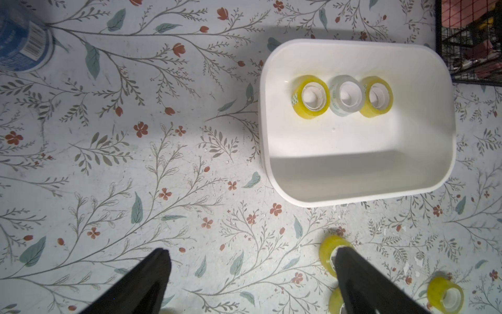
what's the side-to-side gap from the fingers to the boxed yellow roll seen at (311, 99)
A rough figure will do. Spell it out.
Right eighty-six millimetres.
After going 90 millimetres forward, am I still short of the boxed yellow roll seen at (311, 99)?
Yes.
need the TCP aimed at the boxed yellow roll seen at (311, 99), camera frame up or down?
Up.
